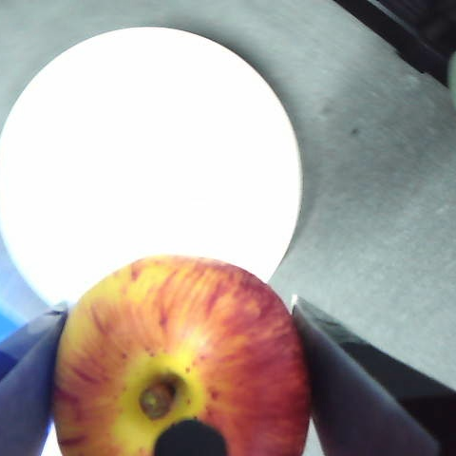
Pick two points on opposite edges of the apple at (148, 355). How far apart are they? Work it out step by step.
Real size ≈ 5.5 cm
Edge pixels: (57, 355), (301, 355)
Apparent size = 301 - 57 = 244 px
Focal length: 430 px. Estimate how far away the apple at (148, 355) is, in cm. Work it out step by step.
Distance from the camera = focal length · real size / apparent size = 430 · 5.5 / 244 = 9.7 cm
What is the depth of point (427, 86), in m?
0.283
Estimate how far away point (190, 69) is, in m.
0.273
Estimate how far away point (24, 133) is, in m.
0.283
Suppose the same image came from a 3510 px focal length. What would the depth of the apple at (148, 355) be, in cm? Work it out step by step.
Distance from the camera = focal length · real size / apparent size = 3510 · 5.5 / 244 = 79.1 cm
